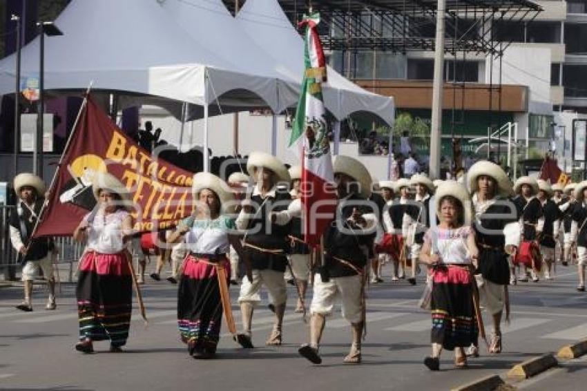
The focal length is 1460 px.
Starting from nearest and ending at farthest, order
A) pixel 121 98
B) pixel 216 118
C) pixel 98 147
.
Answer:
pixel 98 147
pixel 121 98
pixel 216 118

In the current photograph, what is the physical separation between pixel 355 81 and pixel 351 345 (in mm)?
46126

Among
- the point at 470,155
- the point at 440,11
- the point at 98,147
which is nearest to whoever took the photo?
the point at 98,147

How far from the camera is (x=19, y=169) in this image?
2983cm

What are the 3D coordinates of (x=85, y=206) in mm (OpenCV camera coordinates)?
(-2101, 115, 14734)

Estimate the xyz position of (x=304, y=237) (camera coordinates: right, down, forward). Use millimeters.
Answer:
(99, 369, 12656)

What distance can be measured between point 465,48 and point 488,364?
108 ft

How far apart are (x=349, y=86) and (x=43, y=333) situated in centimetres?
1713

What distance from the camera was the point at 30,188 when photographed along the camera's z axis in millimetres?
17484

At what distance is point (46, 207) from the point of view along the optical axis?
15.4m

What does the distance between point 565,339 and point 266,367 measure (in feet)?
13.8

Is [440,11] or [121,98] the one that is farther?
[440,11]

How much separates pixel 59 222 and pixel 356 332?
427 centimetres

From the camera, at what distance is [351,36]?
48594 millimetres

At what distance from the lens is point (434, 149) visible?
115 feet

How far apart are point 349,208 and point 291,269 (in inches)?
163

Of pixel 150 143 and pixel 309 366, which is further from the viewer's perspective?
pixel 150 143

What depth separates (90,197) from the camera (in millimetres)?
14664

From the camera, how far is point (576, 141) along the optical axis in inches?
2393

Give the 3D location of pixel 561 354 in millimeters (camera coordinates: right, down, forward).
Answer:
(2453, 1453, 13344)

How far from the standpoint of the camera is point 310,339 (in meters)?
12.8

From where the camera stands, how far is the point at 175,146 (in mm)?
33125

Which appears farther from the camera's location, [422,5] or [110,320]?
[422,5]
